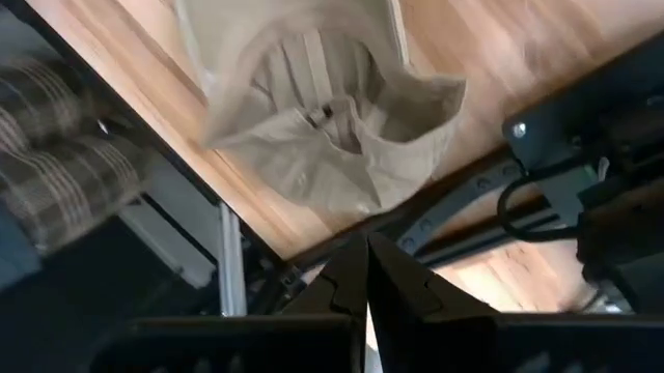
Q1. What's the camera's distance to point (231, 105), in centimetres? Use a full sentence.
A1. Measured from the camera, point (231, 105) is 30.1 centimetres away.

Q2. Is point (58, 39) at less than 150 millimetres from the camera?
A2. no

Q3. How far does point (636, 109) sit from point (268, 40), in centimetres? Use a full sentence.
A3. The 3D distance between point (268, 40) and point (636, 109) comes to 25.0 centimetres.

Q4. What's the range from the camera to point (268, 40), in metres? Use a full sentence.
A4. Point (268, 40) has a depth from the camera of 0.278 metres.

